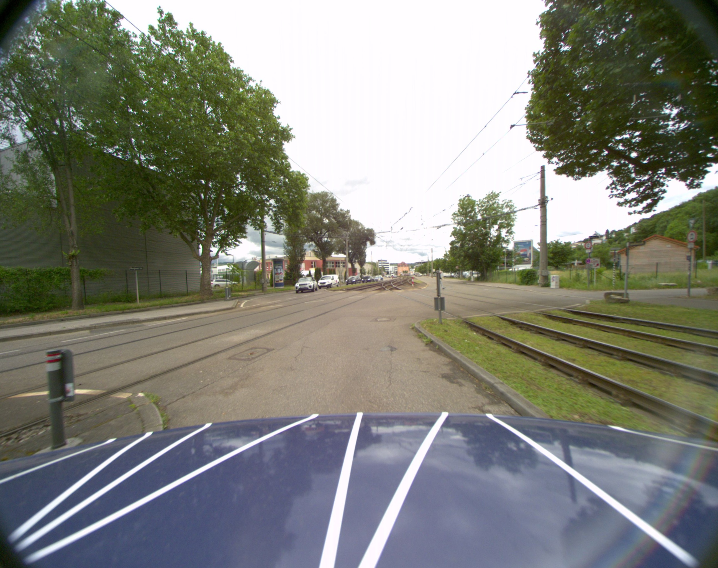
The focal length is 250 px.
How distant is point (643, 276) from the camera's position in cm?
2035

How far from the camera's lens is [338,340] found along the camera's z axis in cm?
678

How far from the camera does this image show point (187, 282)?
81.5 feet

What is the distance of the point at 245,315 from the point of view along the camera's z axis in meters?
11.7

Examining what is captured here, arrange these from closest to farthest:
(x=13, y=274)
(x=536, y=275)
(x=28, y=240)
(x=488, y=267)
(x=13, y=274) → (x=28, y=240) → (x=536, y=275) → (x=488, y=267)

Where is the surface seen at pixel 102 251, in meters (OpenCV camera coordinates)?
(-21.29, -2.87, 20.85)

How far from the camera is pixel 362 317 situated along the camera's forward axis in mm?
8833

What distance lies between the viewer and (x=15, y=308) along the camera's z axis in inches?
575

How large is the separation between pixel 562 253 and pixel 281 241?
61909 millimetres

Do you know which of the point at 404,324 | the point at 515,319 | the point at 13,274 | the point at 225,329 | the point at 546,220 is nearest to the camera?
the point at 404,324

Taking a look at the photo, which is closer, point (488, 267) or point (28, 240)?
point (28, 240)

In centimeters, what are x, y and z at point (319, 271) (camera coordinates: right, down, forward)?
(-857, -317, 5300)

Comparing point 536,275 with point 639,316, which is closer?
point 639,316

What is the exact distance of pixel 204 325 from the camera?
946 cm

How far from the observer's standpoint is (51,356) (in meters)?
6.12

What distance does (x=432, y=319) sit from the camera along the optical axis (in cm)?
746

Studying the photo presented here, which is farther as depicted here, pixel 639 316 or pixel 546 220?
pixel 546 220

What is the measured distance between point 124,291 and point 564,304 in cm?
2877

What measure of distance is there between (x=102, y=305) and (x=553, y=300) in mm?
28638

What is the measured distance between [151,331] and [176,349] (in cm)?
345

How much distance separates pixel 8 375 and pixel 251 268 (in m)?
34.4

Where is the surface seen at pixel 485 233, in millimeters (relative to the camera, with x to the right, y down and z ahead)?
(19361, -8176, 38927)

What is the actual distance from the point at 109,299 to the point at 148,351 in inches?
742
